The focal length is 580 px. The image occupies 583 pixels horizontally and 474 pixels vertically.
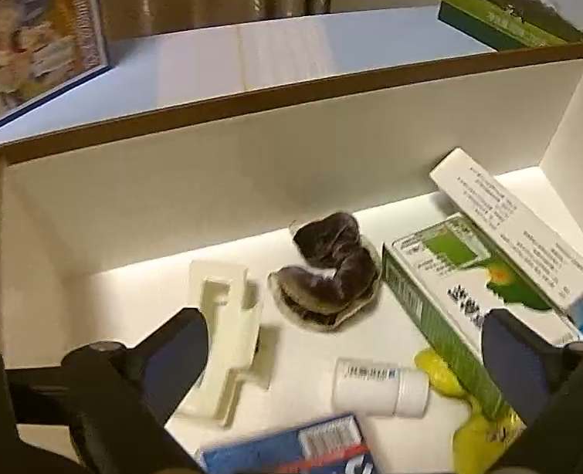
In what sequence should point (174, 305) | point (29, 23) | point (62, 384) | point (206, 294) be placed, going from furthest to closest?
point (29, 23) → point (174, 305) → point (206, 294) → point (62, 384)

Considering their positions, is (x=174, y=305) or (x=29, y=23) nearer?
(x=174, y=305)

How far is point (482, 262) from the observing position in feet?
0.991

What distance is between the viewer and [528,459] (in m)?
0.066

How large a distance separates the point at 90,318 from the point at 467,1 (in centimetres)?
39.8

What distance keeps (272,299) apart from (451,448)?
0.429 feet

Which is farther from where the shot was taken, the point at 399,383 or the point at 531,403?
the point at 399,383

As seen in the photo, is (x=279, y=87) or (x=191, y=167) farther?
(x=191, y=167)

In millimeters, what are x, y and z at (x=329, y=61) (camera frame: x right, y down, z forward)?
(30, -144, 458)

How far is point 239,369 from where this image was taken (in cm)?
28.1

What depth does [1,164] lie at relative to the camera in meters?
0.242

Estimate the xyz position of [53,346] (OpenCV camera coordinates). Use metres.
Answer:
(-0.119, 0.056, 0.267)

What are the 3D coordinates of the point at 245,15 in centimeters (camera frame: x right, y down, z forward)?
(-12.6, -55.9, 139.1)

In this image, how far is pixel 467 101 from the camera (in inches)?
12.10

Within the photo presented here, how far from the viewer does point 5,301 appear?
21.1 centimetres

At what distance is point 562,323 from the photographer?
26.6 cm

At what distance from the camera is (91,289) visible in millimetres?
329

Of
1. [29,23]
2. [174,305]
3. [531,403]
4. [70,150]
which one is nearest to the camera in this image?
[531,403]

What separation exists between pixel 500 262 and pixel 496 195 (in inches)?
1.55

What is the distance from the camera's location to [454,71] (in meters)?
0.287

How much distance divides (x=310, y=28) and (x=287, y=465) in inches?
14.56

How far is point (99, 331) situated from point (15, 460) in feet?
0.862

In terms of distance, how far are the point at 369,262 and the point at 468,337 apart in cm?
7.2
